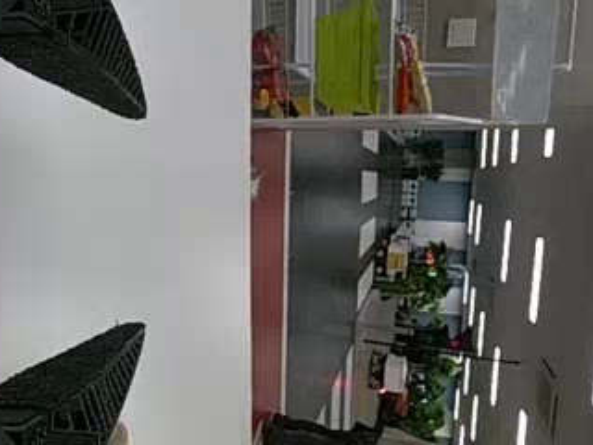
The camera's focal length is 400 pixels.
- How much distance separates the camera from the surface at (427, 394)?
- 7.811 m
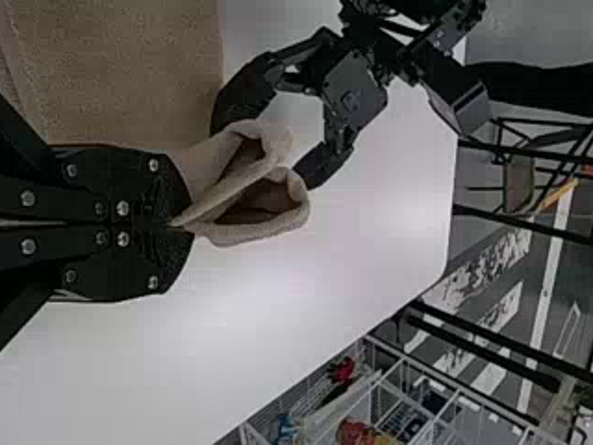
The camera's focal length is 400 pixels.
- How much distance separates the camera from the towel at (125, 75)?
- 0.325 m
